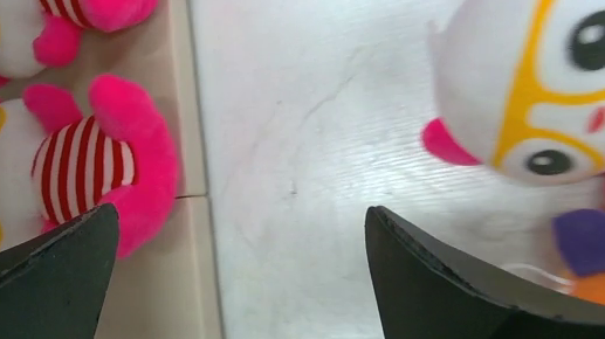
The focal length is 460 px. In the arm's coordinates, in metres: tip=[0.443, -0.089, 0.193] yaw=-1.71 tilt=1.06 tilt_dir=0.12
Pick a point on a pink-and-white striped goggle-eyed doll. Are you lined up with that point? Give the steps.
Pink-and-white striped goggle-eyed doll: at (535, 54)
Where the gripper would land if lowered straight down: (361, 215)
Gap right in the image ≈ 0.092 m
Gap up in the image ≈ 0.063 m
Image right, in the arm's axes = (cos(yaw), sin(yaw)) = (cos(-1.71), sin(-1.71)) = (-0.139, -0.990)
Image up, in the arm's axes = (-sin(yaw), cos(yaw)) = (0.990, -0.139)
Move = gap right × image right + gap up × image up = 0.092 × (-0.139, -0.990) + 0.063 × (0.990, -0.139) = (0.050, -0.100) m
Target = tip + move = (0.443, -0.089) + (0.050, -0.100) = (0.493, -0.189) m
Length of the move = √(0.050² + (-0.100)²) = 0.112 m
Lined up (within 0.02 m)? 0.112 ≥ 0.02, so no
